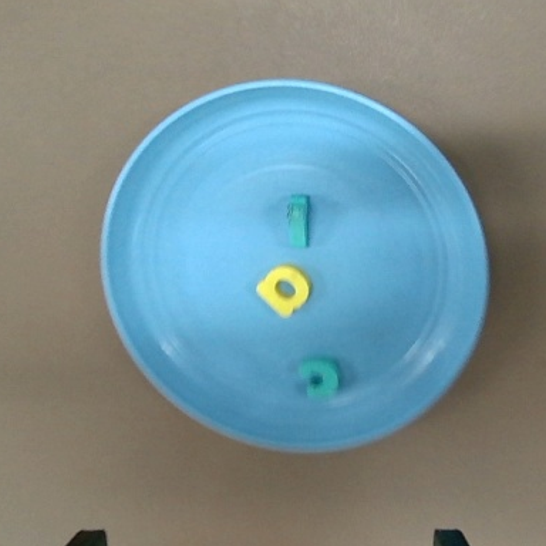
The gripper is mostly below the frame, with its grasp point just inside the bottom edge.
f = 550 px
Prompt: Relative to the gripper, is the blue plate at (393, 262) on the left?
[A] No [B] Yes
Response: A

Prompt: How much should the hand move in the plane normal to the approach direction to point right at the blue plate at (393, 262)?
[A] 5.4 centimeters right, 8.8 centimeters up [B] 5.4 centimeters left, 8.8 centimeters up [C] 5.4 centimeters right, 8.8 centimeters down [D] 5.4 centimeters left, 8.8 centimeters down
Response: A

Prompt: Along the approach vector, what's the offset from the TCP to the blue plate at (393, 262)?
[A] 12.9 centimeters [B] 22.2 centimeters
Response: A

